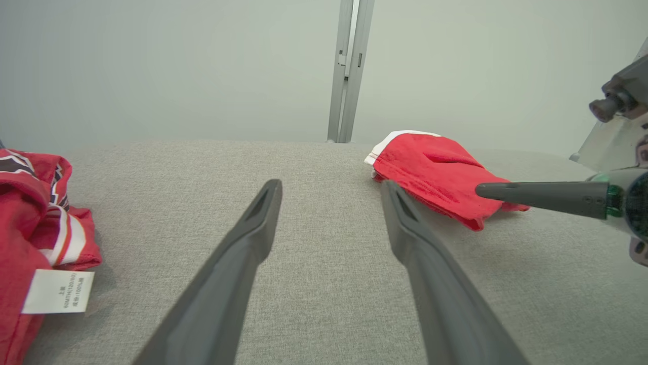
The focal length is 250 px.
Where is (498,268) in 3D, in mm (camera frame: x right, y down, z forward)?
(176, 95, 245)

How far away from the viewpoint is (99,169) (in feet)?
1.103

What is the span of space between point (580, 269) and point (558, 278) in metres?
0.041

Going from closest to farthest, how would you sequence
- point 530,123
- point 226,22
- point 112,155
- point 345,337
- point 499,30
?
point 345,337, point 112,155, point 226,22, point 499,30, point 530,123

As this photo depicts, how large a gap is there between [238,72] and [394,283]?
643 millimetres

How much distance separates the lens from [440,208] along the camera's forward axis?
0.253 metres

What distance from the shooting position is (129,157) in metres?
0.365

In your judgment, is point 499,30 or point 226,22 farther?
point 499,30

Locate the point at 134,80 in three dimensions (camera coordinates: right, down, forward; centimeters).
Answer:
(-50.0, -24.6, 63.6)

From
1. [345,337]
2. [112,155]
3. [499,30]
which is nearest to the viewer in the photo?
[345,337]

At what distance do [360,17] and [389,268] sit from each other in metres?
0.623

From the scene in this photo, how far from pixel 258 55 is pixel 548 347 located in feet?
2.396

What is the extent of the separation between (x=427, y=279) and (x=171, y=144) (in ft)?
1.516

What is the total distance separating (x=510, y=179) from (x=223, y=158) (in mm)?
465

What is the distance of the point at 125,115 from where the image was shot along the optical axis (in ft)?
2.223

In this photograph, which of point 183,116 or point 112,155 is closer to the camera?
point 112,155

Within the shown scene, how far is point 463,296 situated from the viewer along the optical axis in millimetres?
61

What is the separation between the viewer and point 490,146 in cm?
87.5

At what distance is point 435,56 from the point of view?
68.9cm

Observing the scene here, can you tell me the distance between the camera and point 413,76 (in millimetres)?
714

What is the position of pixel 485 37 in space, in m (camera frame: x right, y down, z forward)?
(0.451, -0.382, 0.678)

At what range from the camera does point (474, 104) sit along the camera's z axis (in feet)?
2.566

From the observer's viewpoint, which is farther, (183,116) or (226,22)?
(183,116)
